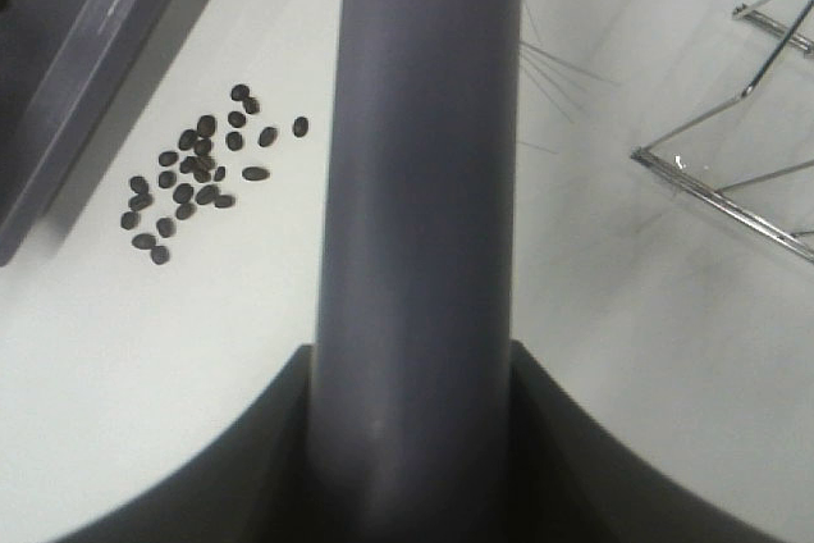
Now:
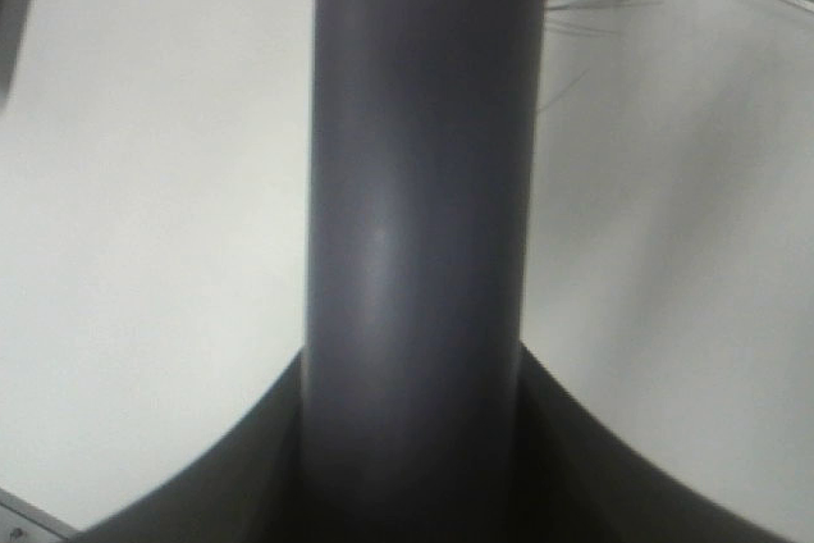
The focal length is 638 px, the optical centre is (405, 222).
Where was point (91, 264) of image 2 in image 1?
[91, 416]
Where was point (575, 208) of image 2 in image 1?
hidden
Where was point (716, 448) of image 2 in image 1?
out of view
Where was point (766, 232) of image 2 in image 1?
[761, 466]
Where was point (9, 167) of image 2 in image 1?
[25, 309]
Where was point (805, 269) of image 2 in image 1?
[796, 507]
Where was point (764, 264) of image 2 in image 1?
[758, 497]
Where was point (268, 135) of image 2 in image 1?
[288, 309]
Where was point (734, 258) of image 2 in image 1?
[730, 487]
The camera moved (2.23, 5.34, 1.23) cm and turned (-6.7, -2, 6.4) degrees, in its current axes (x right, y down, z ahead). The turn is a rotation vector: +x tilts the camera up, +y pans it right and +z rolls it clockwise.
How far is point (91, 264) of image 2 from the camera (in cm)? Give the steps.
In image 1: (91, 416)
Lens distortion: small
Without the rotation = (91, 416) rotated by (6.7, 2, -6.4) degrees = (145, 365)
Shift in y = 365 - 264 = 101 px
Pixels from centre = 365 - 222 = 143 px
Depth = (focal length * move down - pixels from centre * move ahead) / shift = (638 * 5.34 - 143 * 1.23) / 101 = (3406.92 - 175.89) / 101 = 3231.03 / 101 = 32.0 cm
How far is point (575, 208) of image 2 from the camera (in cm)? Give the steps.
In image 1: hidden, so can't triangulate
Depth: about 29.8 cm
